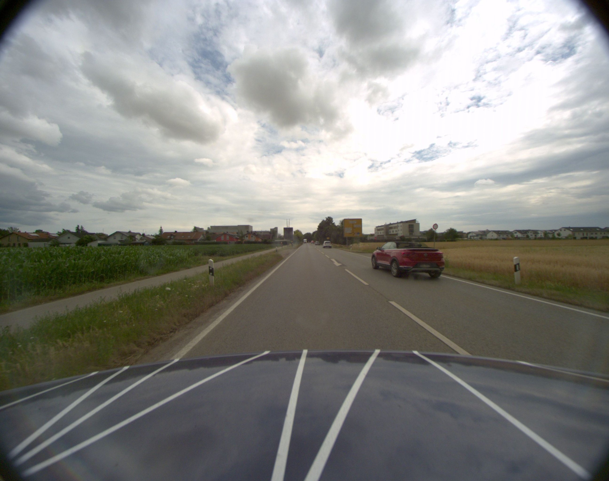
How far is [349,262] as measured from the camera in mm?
16063

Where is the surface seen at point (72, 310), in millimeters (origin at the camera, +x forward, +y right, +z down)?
(6148, -6690, 1929)

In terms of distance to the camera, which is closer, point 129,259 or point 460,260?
point 460,260

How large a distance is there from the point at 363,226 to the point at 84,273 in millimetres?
38268

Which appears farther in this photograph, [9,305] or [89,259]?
[89,259]

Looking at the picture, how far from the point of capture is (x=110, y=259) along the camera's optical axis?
10796 millimetres

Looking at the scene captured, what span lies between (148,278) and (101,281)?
1.98 meters

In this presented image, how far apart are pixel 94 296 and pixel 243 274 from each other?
523 cm

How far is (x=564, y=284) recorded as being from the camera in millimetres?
6750

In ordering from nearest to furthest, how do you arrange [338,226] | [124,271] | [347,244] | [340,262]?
[124,271], [340,262], [347,244], [338,226]

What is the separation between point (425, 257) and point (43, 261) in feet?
45.2

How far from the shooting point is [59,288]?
821cm

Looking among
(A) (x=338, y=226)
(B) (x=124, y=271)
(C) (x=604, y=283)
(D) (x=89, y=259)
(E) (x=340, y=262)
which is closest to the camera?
(C) (x=604, y=283)

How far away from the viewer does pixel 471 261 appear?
640 cm

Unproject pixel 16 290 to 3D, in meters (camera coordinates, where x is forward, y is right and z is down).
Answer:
(6.87, -9.29, 1.54)

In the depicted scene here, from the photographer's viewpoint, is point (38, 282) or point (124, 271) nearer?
point (38, 282)

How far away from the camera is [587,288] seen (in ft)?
20.5

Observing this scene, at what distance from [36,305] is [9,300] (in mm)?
2539

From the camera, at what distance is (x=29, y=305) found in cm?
619

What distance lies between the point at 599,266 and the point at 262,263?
14.5 metres

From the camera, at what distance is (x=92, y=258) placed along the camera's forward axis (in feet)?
32.7

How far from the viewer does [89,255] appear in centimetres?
980

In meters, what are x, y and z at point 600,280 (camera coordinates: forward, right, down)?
(5.99, 8.26, 1.05)
